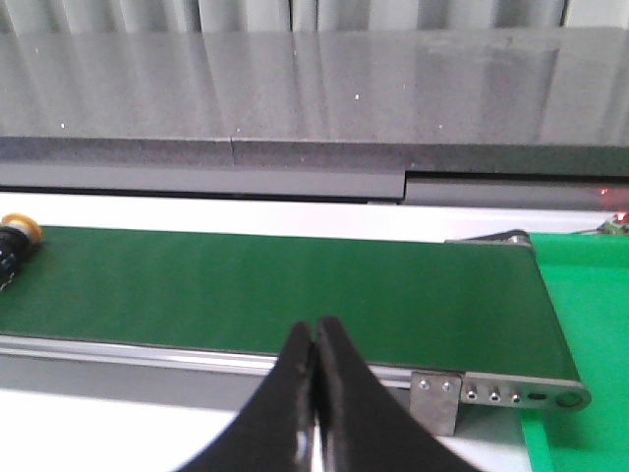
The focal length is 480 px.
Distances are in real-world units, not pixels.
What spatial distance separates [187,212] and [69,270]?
0.675 ft

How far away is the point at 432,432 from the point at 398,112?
0.392 meters

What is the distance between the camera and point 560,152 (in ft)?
1.713

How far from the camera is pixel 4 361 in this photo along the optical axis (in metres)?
0.440

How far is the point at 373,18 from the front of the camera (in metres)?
0.932

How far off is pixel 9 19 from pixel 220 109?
0.755 metres

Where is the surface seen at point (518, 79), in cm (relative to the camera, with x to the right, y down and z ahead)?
(28.4, -20.8, 68.7)

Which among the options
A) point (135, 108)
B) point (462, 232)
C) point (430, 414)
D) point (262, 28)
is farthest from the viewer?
point (262, 28)

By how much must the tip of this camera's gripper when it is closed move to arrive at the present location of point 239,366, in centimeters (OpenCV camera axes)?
(-5.9, 7.2, 23.9)

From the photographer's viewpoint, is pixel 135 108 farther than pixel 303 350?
Yes

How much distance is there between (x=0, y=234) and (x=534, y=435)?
1.470 feet

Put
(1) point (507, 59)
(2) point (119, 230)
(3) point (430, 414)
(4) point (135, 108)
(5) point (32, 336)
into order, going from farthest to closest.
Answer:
(1) point (507, 59) > (4) point (135, 108) > (2) point (119, 230) > (5) point (32, 336) > (3) point (430, 414)

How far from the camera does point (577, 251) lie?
1.565 feet

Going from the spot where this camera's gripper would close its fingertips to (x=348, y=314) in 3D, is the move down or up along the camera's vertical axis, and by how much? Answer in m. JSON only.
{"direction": "down", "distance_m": 0.036}

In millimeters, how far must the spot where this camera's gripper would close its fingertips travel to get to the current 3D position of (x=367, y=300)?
267

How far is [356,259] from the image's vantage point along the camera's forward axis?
0.422 metres

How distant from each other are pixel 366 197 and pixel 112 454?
386mm

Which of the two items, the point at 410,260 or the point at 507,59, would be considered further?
the point at 507,59

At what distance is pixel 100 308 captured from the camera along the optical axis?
15.45 inches

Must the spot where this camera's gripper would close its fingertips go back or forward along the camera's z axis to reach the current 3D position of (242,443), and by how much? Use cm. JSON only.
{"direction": "back", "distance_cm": 5.0}

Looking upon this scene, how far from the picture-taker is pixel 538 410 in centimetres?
33.2

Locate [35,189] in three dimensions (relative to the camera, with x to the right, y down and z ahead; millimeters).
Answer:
(-402, -52, 691)

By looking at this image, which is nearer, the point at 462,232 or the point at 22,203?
the point at 462,232

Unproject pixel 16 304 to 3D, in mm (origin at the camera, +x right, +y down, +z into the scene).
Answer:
(-249, 65, 401)

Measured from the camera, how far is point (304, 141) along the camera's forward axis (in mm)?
560

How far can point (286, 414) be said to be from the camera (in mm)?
75

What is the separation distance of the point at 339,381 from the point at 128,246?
0.414 m
